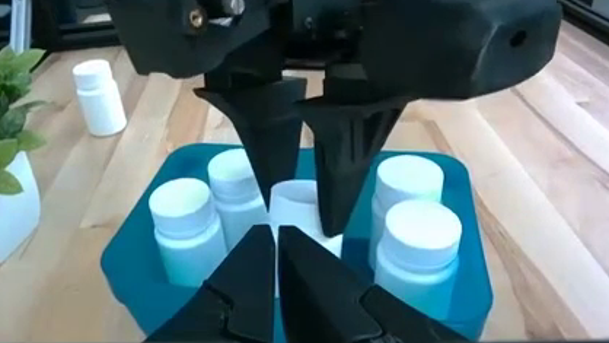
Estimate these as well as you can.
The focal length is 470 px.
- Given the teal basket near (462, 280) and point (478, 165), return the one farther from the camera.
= point (478, 165)
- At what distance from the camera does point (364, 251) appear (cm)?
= 32.3
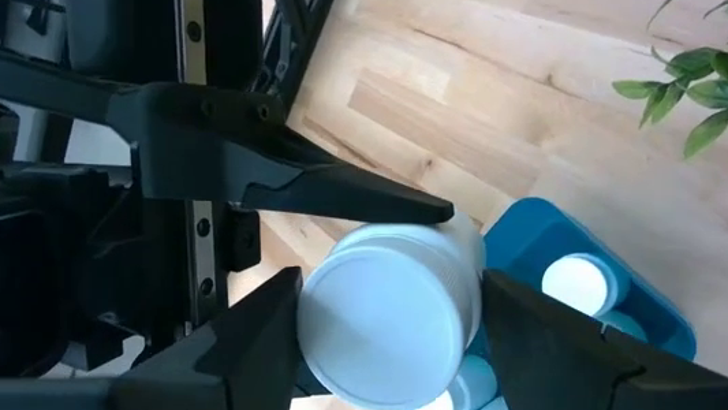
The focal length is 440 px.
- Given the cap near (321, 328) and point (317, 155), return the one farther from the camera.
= point (317, 155)
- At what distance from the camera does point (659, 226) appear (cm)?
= 29.4
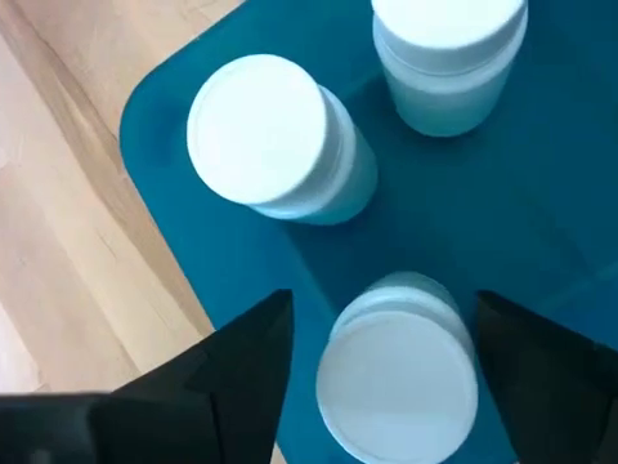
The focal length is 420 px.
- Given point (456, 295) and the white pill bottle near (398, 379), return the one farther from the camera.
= point (456, 295)
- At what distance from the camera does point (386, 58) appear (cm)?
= 10.9
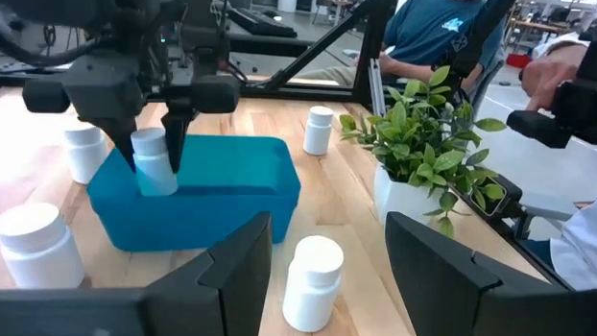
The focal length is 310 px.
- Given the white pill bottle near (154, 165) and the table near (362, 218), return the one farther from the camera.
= table
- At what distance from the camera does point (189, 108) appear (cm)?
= 29.8
